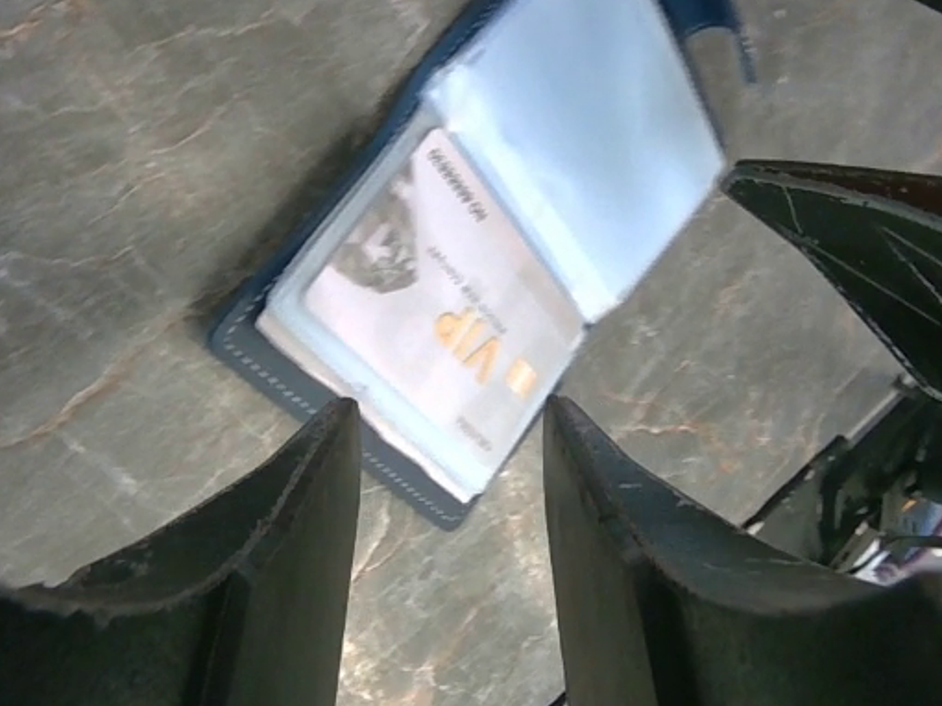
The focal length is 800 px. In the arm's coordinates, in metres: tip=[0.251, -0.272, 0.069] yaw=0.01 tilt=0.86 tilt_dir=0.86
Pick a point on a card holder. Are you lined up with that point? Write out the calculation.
Card holder: at (449, 89)
Where the gripper would land if it went straight down: (331, 353)
Error right in the image: about 0.037 m
Error up in the image: about 0.058 m
Image right, in the arm's axes = (cos(yaw), sin(yaw)) = (cos(0.01), sin(0.01)) = (1.000, 0.010)
Image up, in the arm's axes = (-sin(yaw), cos(yaw)) = (-0.010, 1.000)
Move = error right * image right + error up * image up = 0.037 * (1.000, 0.010) + 0.058 * (-0.010, 1.000) = (0.036, 0.058) m
Target = tip + move = (0.251, -0.272) + (0.036, 0.058) = (0.287, -0.214) m
Distance to move = sqrt(0.036^2 + 0.058^2) = 0.068 m
Lined up (within 0.02 m)? 0.068 >= 0.02, so no
